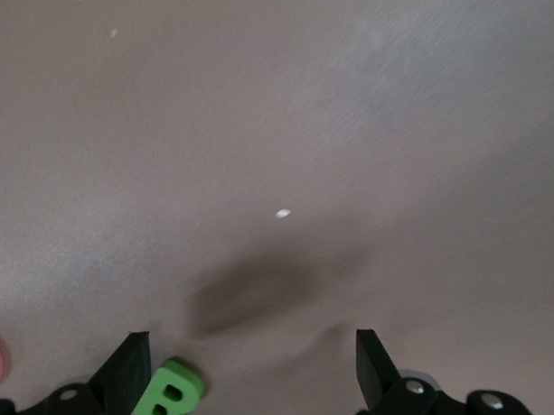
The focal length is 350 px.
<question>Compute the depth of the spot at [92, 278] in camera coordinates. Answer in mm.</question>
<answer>Roughly 172mm.</answer>
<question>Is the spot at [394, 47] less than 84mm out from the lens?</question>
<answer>No</answer>
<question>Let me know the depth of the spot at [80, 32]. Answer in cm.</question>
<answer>Estimated at 16.0cm.</answer>
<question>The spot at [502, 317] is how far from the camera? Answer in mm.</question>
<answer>165mm, roughly.</answer>
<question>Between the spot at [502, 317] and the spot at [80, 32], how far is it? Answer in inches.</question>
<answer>~9.4in</answer>
